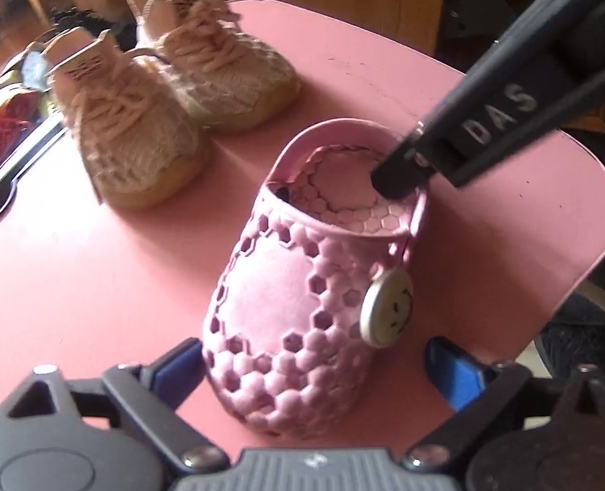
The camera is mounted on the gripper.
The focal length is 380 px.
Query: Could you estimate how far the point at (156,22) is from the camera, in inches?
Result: The point at (156,22) appears at a camera distance of 7.6 inches.
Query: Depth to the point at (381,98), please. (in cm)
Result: Seen from the camera, the point at (381,98) lies at a depth of 22.7 centimeters.
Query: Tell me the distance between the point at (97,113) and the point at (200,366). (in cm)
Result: The direct distance between the point at (97,113) and the point at (200,366) works out to 15.2 centimeters.
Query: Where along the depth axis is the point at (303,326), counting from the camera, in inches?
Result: Relative to the camera, the point at (303,326) sits at a depth of 4.9 inches.
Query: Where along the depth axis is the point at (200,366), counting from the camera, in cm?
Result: The distance from the camera to the point at (200,366) is 13.5 centimeters.
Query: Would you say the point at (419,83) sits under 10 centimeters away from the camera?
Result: no
